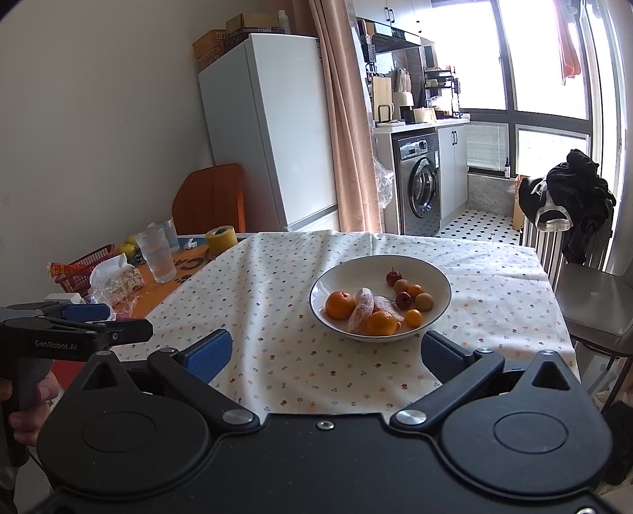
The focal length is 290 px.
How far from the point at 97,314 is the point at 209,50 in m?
1.450

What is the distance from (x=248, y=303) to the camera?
494 mm

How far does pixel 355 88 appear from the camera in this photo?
1.280m

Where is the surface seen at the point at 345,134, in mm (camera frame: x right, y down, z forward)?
(97, -613, 1336)

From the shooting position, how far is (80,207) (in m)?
1.022

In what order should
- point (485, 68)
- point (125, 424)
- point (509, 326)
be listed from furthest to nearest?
point (485, 68)
point (509, 326)
point (125, 424)

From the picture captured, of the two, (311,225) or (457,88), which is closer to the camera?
(311,225)

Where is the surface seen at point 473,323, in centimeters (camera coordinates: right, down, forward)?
(21.2, 9.0, 37.8)

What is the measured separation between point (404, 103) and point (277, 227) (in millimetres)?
1549

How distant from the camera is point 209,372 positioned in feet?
0.335

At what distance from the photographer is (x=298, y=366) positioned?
0.367m

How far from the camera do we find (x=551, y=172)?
0.957m

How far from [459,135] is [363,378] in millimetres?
2652

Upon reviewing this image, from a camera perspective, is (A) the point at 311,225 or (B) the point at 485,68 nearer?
(A) the point at 311,225

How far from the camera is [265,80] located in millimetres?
1021

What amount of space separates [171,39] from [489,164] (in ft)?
9.380

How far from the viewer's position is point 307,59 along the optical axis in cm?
112.7

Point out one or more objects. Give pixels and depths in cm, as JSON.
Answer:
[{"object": "flower-dotted tablecloth", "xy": [276, 277], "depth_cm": 58.5}, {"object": "white bowl", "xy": [440, 277], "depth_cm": 43.3}]
